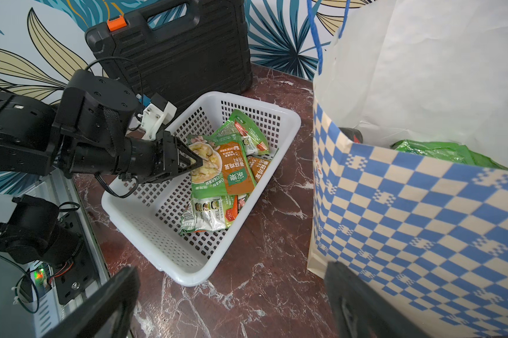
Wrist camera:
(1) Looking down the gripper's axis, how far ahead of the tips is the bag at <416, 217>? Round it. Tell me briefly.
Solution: About 4 cm along the axis.
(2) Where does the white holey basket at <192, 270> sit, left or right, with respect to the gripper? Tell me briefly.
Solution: left
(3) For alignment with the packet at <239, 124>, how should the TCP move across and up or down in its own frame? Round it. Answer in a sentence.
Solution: To line the gripper up with the packet at <239, 124> in its own frame, it should move 2 cm to the right and 6 cm down.
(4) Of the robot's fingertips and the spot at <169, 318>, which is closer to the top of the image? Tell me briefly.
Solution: The robot's fingertips are nearer the top of the image than the spot at <169, 318>.
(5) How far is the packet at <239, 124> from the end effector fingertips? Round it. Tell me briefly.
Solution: About 42 cm straight-line.
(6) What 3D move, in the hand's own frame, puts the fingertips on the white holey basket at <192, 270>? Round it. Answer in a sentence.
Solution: Shift 6 cm to the left, 17 cm down and 13 cm forward.
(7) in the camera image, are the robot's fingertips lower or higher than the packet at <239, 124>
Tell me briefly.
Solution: The robot's fingertips are lower in the camera image.
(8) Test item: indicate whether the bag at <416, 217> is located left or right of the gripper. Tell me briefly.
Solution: The bag at <416, 217>? right.
